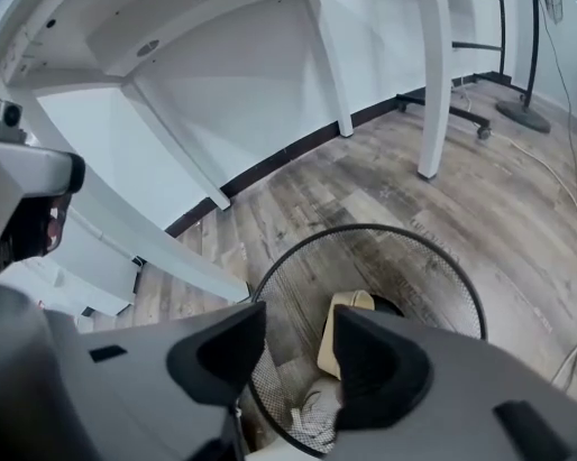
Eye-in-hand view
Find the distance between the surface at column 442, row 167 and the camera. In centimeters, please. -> 44.9
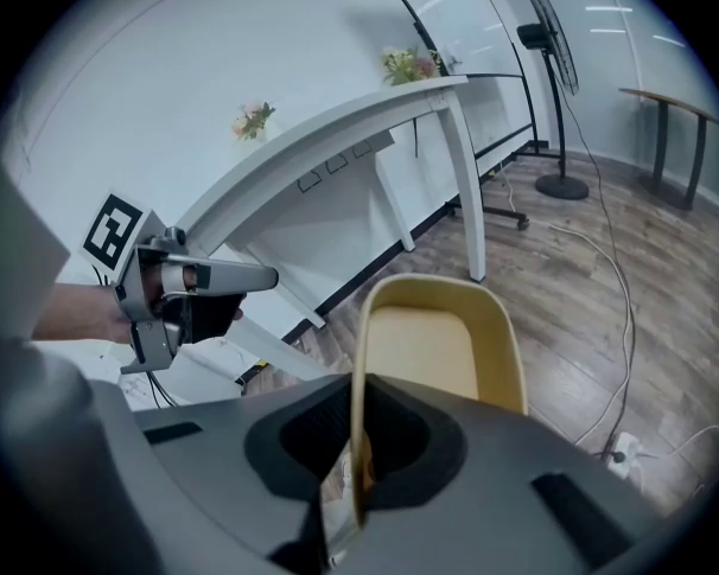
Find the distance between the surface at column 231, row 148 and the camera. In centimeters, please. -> 55.4
